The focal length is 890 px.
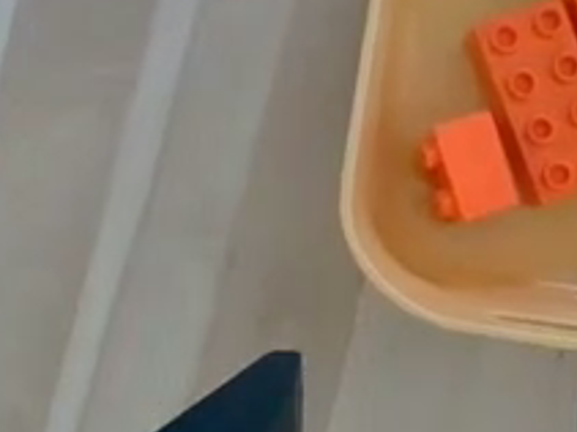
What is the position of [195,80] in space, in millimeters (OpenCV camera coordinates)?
(-32, -48, 319)

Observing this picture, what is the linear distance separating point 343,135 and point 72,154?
9.5 cm

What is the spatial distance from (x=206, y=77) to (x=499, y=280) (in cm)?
12.5

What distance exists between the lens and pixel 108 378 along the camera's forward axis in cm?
31.4

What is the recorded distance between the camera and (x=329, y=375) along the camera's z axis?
0.312 metres

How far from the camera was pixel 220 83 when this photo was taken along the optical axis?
0.318 meters

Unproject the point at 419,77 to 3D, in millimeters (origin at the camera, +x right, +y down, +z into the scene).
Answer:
(47, -48, 311)

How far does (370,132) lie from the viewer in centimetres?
25.9

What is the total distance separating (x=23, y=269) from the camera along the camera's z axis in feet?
1.038

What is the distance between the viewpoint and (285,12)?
31.9cm

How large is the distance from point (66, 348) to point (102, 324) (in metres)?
0.015

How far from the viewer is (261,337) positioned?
0.313 metres

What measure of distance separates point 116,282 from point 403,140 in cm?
11.2

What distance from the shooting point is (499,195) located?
28.2 cm

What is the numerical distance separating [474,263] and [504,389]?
4.7cm

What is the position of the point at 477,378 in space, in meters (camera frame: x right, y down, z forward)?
(0.068, 0.058, 0.311)

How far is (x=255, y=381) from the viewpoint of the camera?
3.75 inches

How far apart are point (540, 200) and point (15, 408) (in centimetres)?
19.5
